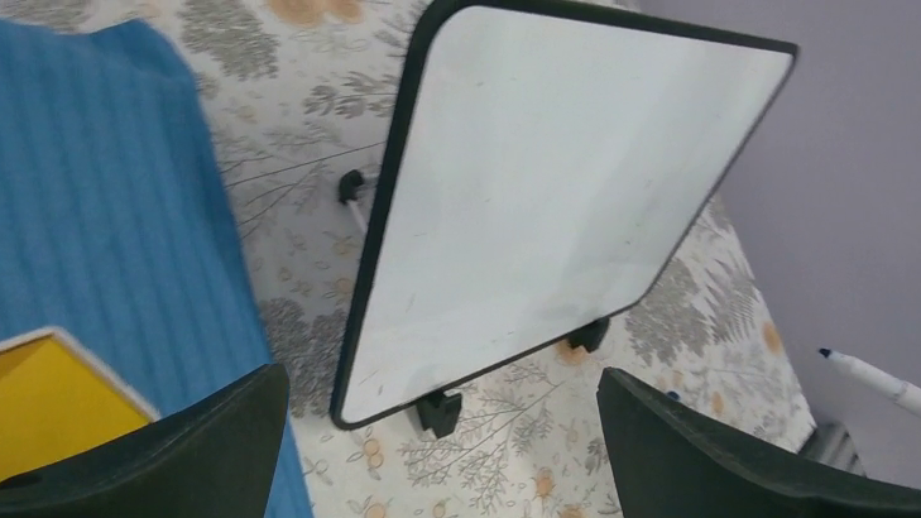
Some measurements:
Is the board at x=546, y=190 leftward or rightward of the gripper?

Right.

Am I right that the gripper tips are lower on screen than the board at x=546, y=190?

Yes.

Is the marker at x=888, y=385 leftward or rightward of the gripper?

Right.

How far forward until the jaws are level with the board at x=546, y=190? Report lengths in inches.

4.7 in.

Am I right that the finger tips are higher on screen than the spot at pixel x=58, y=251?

No.

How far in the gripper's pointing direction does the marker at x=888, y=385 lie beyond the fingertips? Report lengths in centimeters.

3.2 cm.

